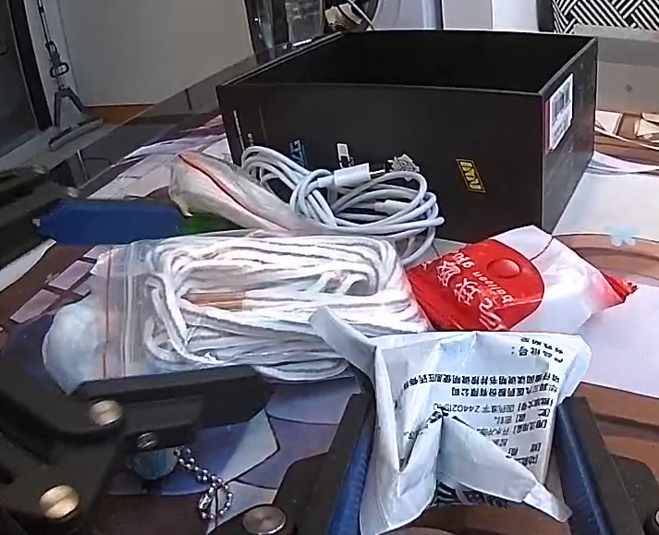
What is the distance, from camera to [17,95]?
9.471 ft

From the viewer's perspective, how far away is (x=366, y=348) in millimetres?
128

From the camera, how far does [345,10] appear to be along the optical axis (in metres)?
1.356

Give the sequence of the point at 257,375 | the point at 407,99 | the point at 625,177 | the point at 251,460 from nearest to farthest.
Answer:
the point at 257,375 < the point at 251,460 < the point at 407,99 < the point at 625,177

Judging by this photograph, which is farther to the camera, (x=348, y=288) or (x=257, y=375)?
(x=348, y=288)

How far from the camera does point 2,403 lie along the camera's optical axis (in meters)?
0.117

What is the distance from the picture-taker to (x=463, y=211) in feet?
0.810

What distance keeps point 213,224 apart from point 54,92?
7.994 feet

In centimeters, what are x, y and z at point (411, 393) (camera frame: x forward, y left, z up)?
(12.2, -1.8, -2.8)

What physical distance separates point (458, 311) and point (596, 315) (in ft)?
0.190

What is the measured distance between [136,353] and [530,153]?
0.538ft

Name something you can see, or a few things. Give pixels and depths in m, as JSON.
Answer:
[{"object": "printed mat", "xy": [636, 301], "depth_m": 0.198}, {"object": "white printed packet", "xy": [469, 412], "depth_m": 0.121}, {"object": "open black box", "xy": [423, 116], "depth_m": 0.232}, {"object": "red-and-white packet", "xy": [497, 283], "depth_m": 0.189}]

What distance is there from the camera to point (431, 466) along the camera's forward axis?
4.42 inches

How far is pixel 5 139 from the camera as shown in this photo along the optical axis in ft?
7.786

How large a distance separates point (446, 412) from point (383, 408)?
0.061ft

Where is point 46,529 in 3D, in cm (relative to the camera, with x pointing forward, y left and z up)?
(9.4, 5.9, -5.0)

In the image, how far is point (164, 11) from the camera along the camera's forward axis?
1.810m

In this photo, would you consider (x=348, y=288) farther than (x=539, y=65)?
No
